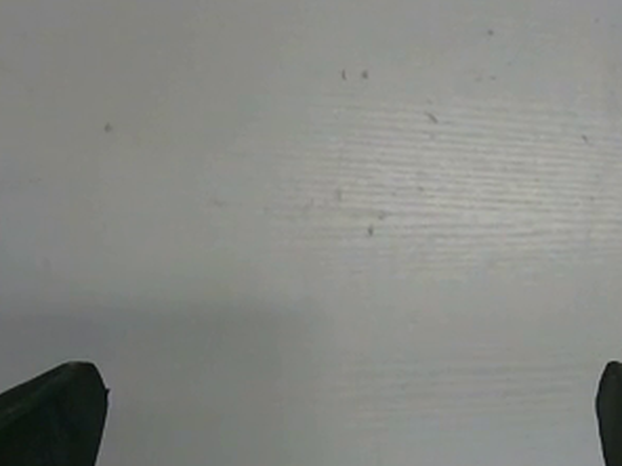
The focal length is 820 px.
Q: Distance of the spot at pixel (471, 454) from the lens?
A: 0.31 m
B: 0.45 m
A: A: 0.31 m
Q: If you stretched a string from the spot at pixel (339, 404) straight to the spot at pixel (517, 452), how long would it be?
A: 0.08 m
B: 0.05 m
C: 0.03 m
D: 0.02 m
A: A: 0.08 m
Q: What's the depth to the spot at pixel (517, 452)?
A: 0.07 m
B: 0.03 m
C: 0.31 m
D: 0.14 m
A: C: 0.31 m
Q: i need the depth for the spot at pixel (297, 355)
A: 0.14 m
B: 0.30 m
A: B: 0.30 m
Q: How far would I have to move to get from the spot at pixel (471, 454) to the spot at pixel (440, 389) in a straight line?
A: 0.01 m
B: 0.03 m
A: B: 0.03 m
Q: Need depth of the spot at pixel (339, 404) from the camera.
A: 0.08 m
B: 0.16 m
C: 0.04 m
D: 0.30 m
A: D: 0.30 m
Q: Say how far the spot at pixel (179, 416) is from the spot at pixel (297, 355). (Unit: meters) Round it.
A: 0.05 m
Q: is the spot at pixel (179, 416) further away than 0.18 m from cam
A: No
B: Yes
A: B: Yes
